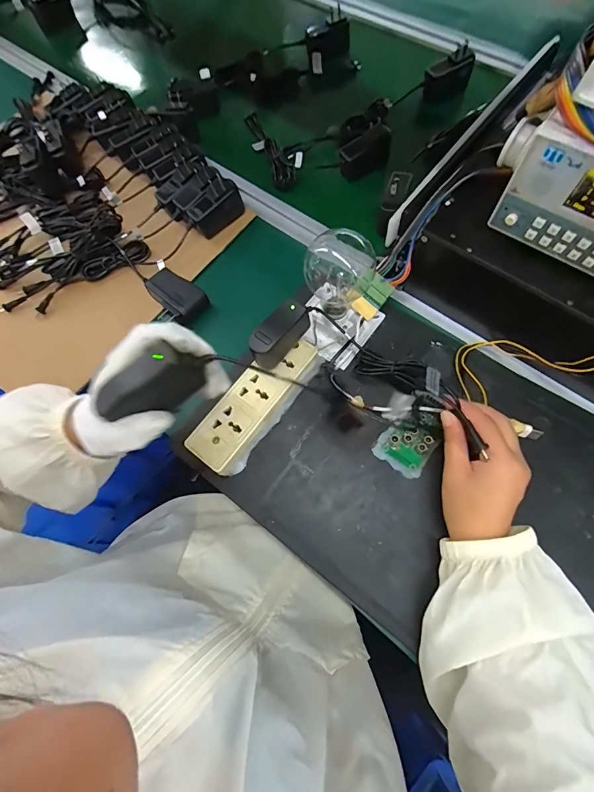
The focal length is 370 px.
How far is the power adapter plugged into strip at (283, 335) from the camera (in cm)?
40.2
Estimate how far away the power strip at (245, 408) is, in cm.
41.0
